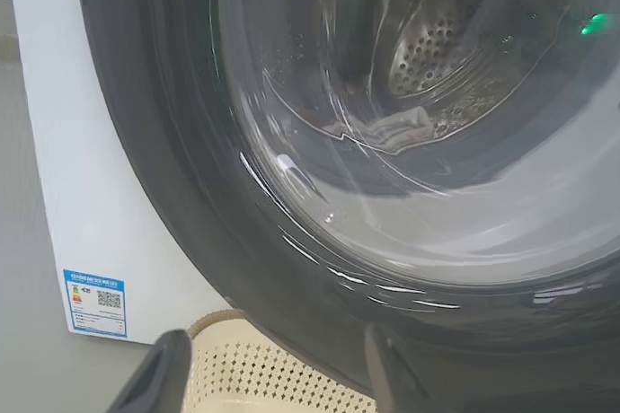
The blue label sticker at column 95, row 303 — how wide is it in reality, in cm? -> Somewhere near 6.8 cm.
